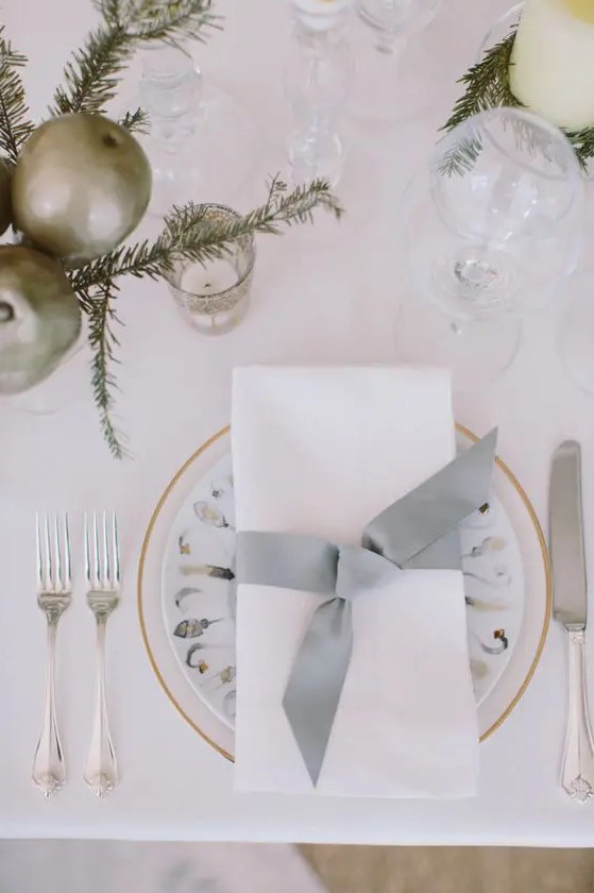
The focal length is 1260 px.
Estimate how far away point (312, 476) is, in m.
0.861
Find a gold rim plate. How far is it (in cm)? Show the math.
Pixel: (492, 700)
Endpoints: (141, 623), (549, 604)
Apparent size = √((549 − 141)² + (623 − 604)²) = 408 px
Real size ≈ 27.4 cm
Distance from the camera = focal length × real size ÷ apparent size = 1260 × 27.4 ÷ 408 = 84.6 cm
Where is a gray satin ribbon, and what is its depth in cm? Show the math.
Pixel: (354, 575)
Endpoints: (284, 706), (491, 432)
Apparent size = √((491 − 284)² + (706 − 432)²) = 343 px
Real size ≈ 22.6 cm
Distance from the camera = focal length × real size ÷ apparent size = 1260 × 22.6 ÷ 343 = 83.0 cm
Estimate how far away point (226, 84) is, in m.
0.973
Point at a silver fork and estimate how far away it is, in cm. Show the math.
Pixel: (53, 612)
Endpoints: (49, 795), (55, 515)
Apparent size = √((55 − 49)² + (795 − 515)²) = 280 px
Real size ≈ 19.3 cm
Distance from the camera = focal length × real size ÷ apparent size = 1260 × 19.3 ÷ 280 = 86.8 cm
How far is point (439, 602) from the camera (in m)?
0.830
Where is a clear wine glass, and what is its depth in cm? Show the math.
Pixel: (488, 240)
Endpoints: (456, 385), (528, 113)
Apparent size = √((528 − 456)² + (385 − 113)²) = 281 px
Real size ≈ 20.0 cm
Distance from the camera = focal length × real size ÷ apparent size = 1260 × 20.0 ÷ 281 = 89.7 cm
